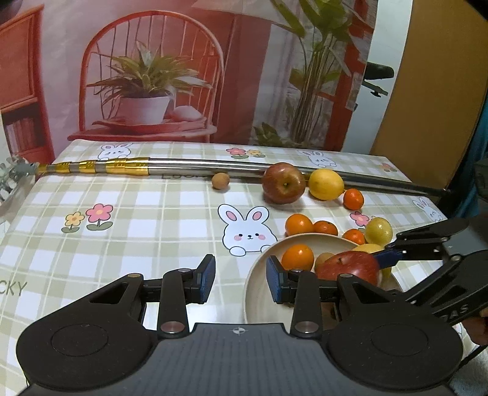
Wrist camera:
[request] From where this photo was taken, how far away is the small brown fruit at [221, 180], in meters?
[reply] It's roughly 0.326 meters from the lens.
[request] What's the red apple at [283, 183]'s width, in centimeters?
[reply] I'd put it at 6.0 centimeters.
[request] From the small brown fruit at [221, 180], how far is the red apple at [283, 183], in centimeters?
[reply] I'd say 8.9 centimeters.
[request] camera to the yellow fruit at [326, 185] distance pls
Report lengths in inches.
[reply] It's roughly 13.0 inches from the lens.
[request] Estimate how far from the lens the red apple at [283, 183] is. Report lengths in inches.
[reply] Close to 11.9 inches.
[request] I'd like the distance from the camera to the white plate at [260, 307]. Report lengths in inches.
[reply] That's 7.6 inches.
